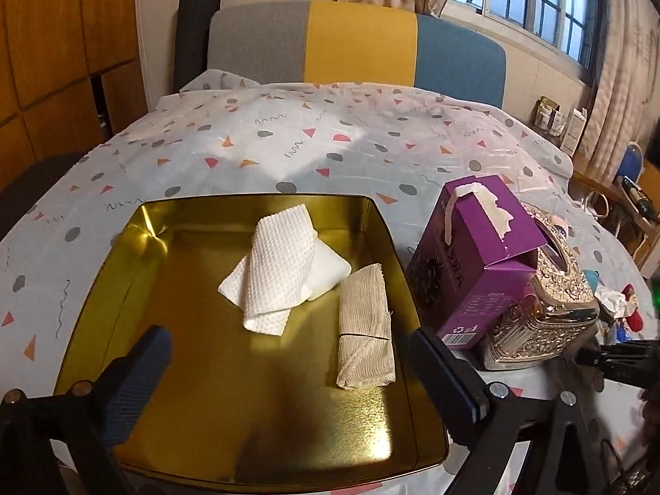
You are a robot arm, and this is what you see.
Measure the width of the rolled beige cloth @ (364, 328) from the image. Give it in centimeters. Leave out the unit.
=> 4
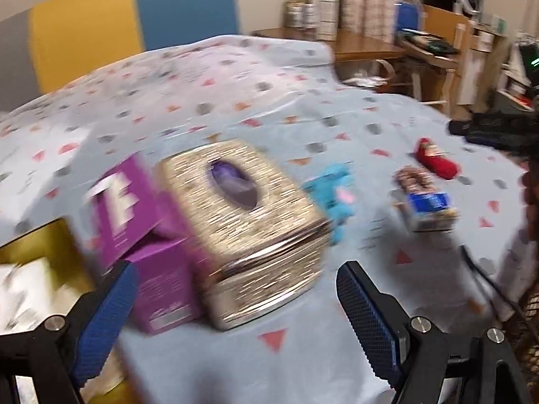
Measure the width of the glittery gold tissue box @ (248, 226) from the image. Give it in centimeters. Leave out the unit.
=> 11
